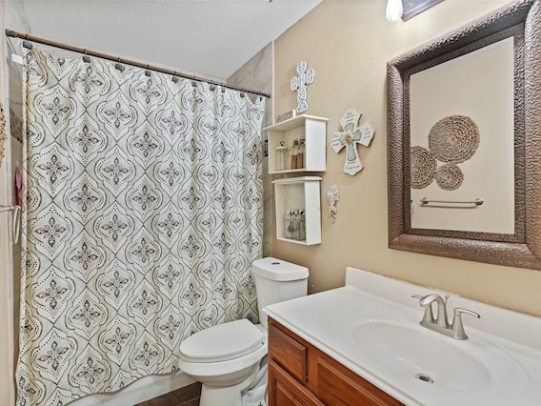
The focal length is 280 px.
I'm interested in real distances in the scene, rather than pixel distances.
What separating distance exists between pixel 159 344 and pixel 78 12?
210 cm

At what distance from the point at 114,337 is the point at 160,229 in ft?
2.16

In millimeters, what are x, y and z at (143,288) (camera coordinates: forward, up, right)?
(1705, -516, -769)

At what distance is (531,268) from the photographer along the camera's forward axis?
83cm

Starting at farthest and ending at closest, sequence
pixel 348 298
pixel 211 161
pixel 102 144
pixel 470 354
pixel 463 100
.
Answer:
pixel 211 161 > pixel 102 144 > pixel 348 298 > pixel 463 100 > pixel 470 354

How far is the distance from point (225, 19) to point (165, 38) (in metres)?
0.51

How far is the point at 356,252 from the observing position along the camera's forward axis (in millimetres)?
1416

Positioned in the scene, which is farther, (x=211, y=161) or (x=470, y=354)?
(x=211, y=161)

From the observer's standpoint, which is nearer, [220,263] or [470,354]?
[470,354]

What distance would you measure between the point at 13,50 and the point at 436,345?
234 cm

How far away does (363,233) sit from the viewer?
1.38 m

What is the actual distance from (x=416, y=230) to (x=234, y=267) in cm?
127

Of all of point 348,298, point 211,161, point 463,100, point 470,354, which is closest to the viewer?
point 470,354

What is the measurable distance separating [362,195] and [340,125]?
0.41 metres

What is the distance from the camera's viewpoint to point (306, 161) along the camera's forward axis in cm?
158

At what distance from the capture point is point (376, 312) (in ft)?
3.68

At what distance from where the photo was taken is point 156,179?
1.73 metres

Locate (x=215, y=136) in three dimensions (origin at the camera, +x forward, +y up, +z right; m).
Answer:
(1.93, 0.46, -0.38)

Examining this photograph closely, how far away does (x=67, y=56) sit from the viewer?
6.87 ft

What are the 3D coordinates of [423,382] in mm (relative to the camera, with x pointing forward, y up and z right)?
(703, -458, 391)

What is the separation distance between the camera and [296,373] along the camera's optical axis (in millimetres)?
1030

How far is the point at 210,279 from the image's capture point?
191 centimetres
